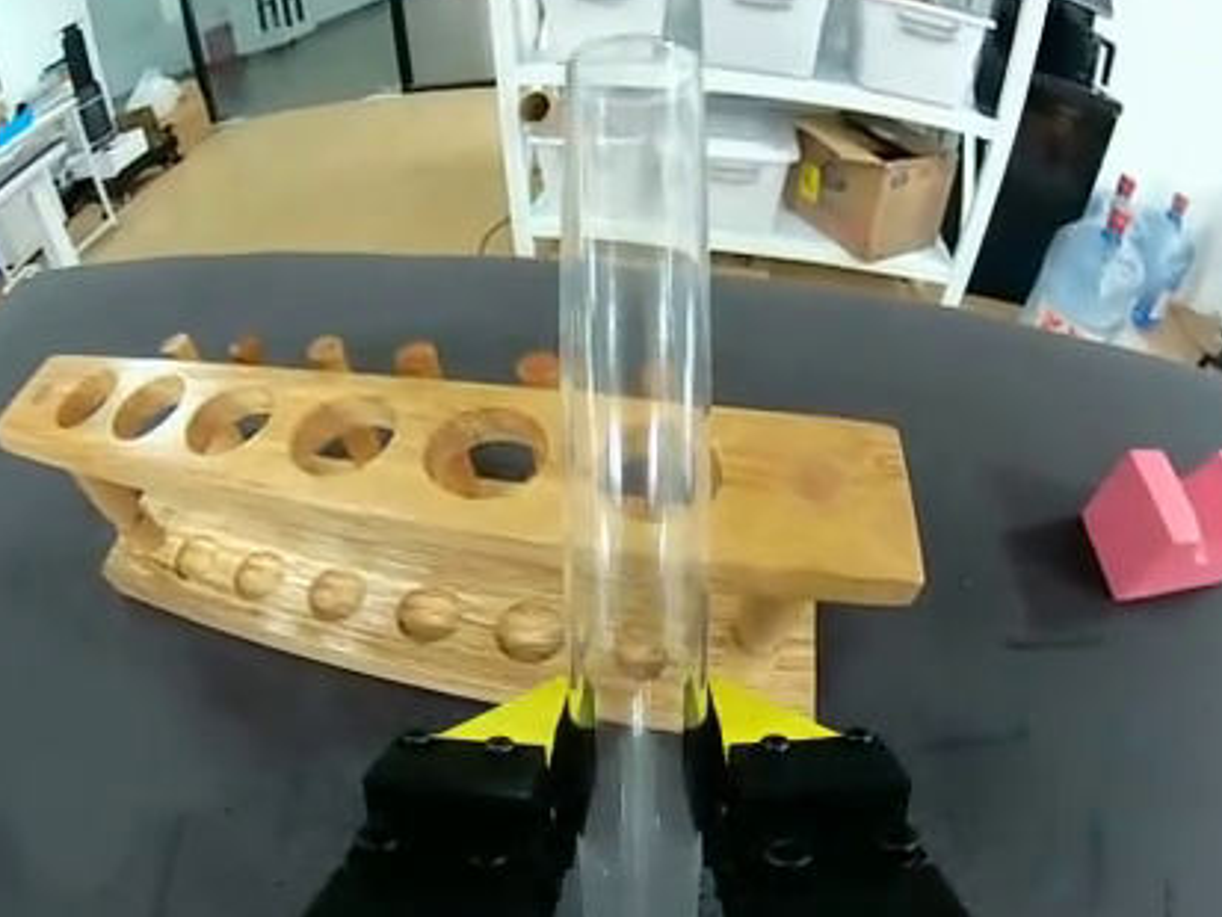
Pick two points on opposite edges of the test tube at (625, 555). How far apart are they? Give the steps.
Physical span ≈ 2.0 cm
Edge pixels: (568, 557), (704, 554)
Apparent span = √((704 − 568)² + (557 − 554)²) = 136 px
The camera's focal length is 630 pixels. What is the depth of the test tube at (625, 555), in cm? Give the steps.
Depth = focal length × physical span / apparent span = 630 × 2.0 / 136 = 9.3 cm
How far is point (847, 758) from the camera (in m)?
0.08
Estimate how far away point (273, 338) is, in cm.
25.6
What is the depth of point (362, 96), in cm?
278.8
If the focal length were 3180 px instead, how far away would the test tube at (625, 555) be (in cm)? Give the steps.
Depth = focal length × physical span / apparent span = 3180 × 2.0 / 136 = 46.8 cm
